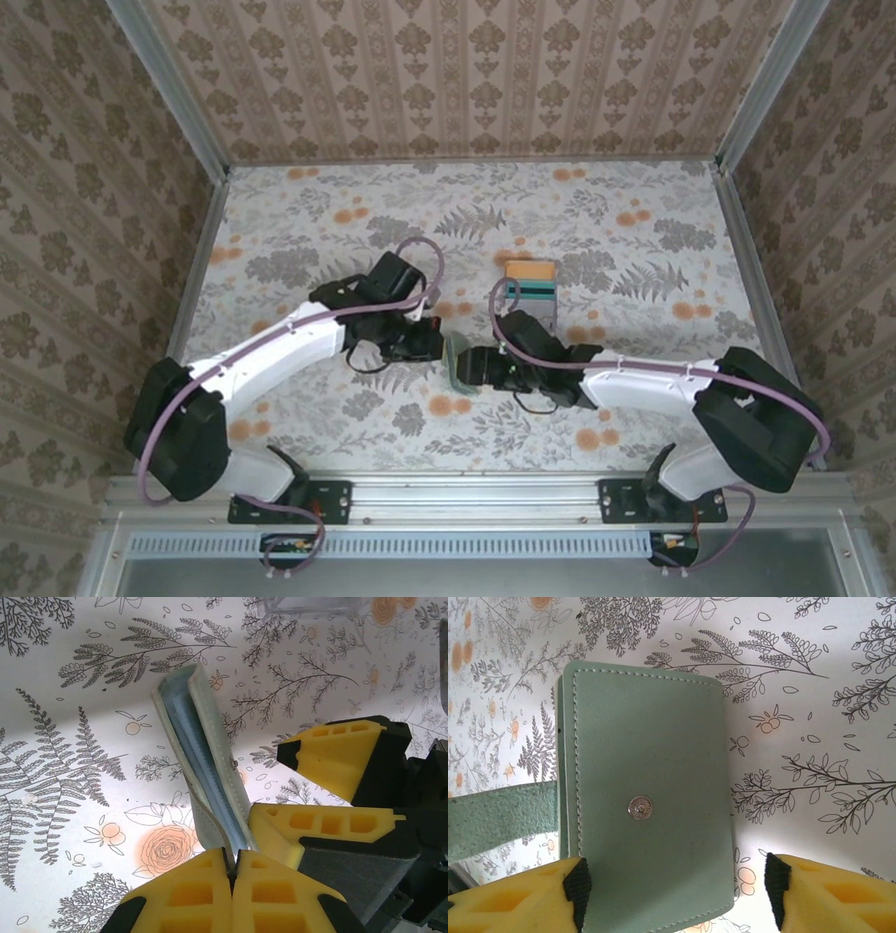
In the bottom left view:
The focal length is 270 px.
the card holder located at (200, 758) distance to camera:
11.8 centimeters.
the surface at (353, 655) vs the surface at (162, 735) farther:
The surface at (353, 655).
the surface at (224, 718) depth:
19.7 centimeters.
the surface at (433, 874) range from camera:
10.1 centimeters.
